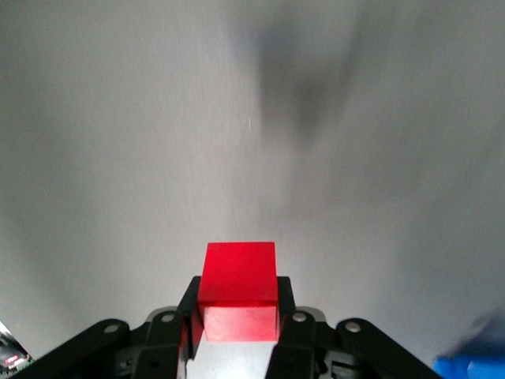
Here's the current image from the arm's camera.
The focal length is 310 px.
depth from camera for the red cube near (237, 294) Depth: 13.0 centimetres.
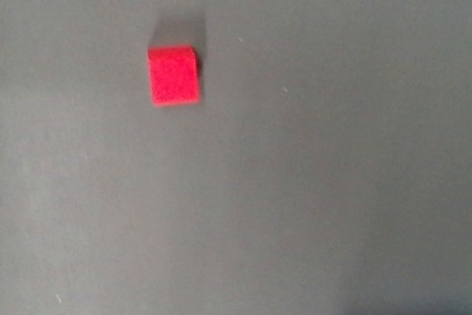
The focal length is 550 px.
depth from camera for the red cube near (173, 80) Depth: 40.6 centimetres.
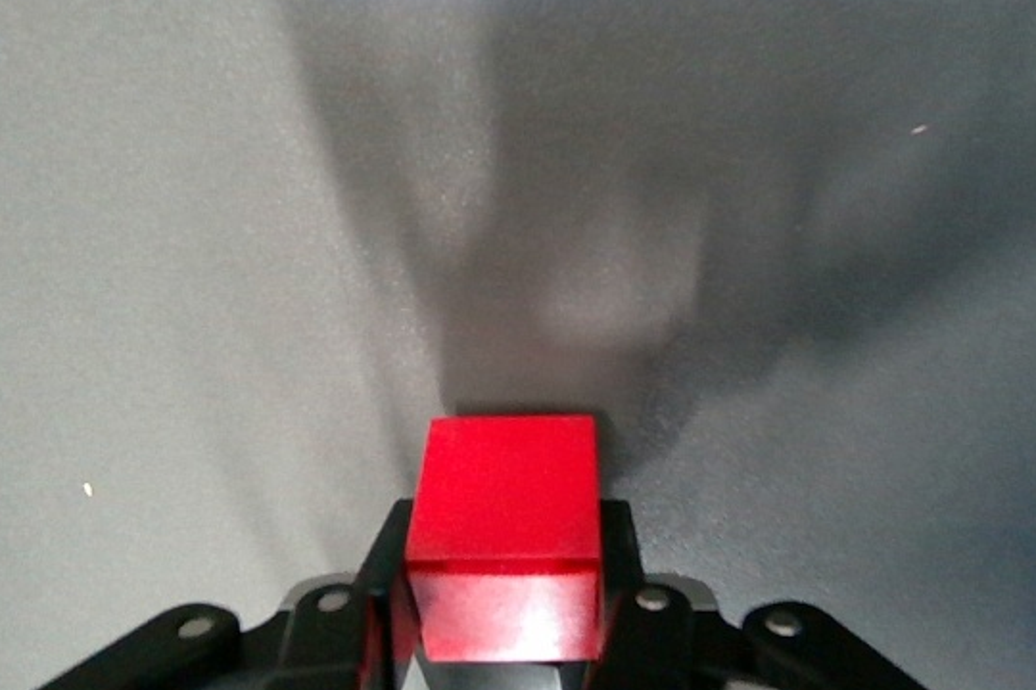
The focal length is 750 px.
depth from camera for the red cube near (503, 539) Depth: 13.2 centimetres.
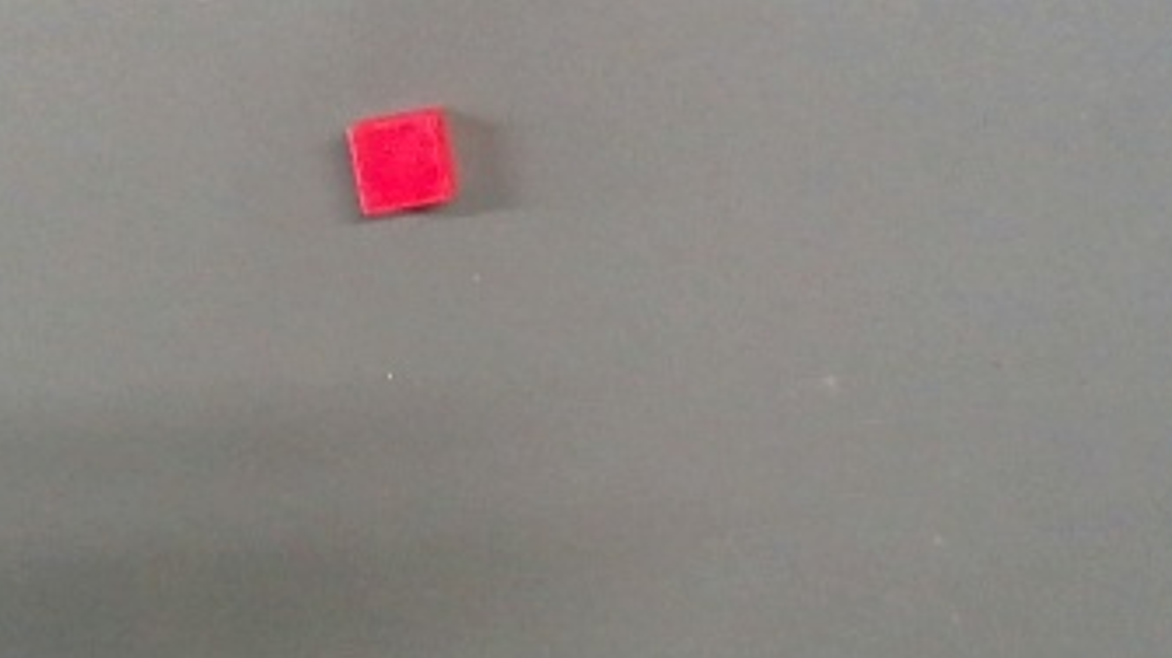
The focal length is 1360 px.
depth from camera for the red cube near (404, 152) Depth: 56.2 centimetres.
